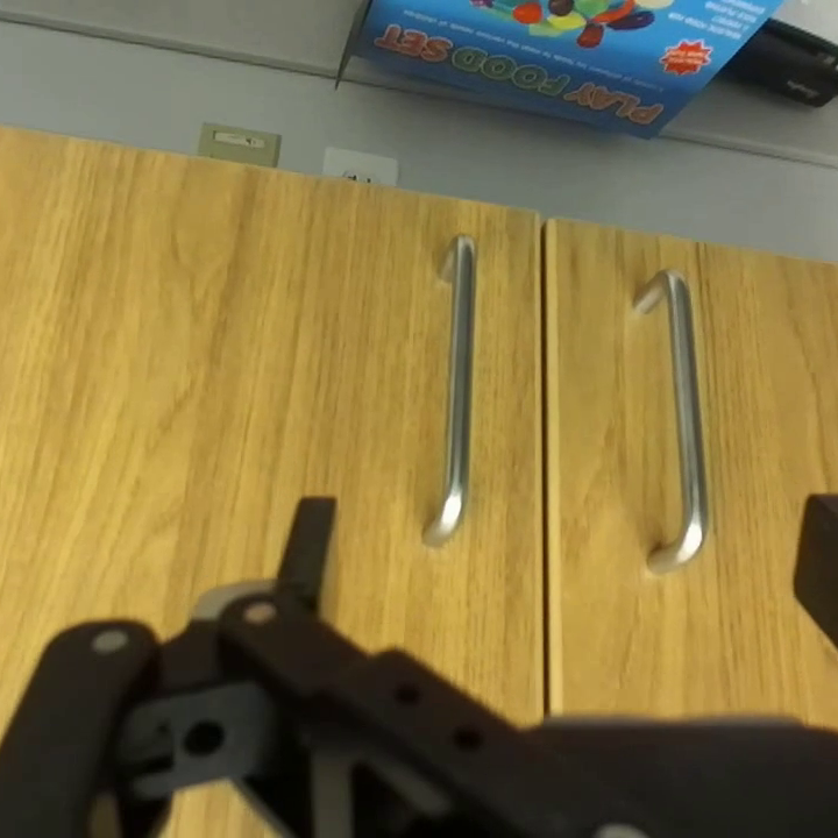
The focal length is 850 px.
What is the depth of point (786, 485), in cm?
30.9
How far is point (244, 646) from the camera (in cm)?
10.8
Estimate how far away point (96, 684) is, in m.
0.10
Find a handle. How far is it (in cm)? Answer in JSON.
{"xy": [459, 271], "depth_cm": 28.5}
